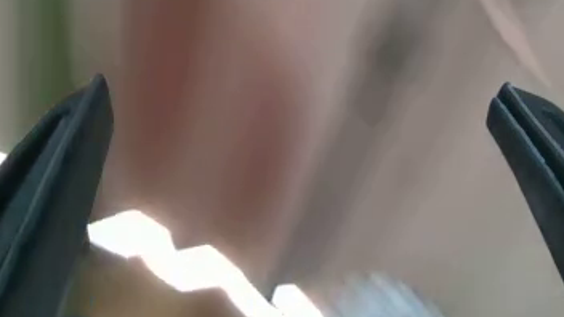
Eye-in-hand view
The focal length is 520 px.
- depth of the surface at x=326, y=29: 0.691 metres
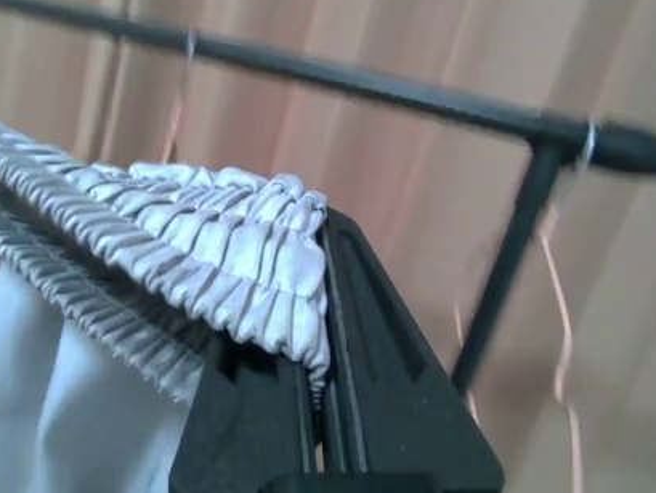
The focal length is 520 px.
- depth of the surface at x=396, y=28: 0.617 metres
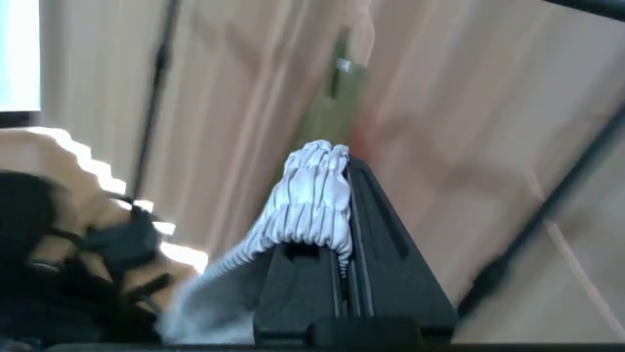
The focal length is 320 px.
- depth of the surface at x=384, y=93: 0.642 metres
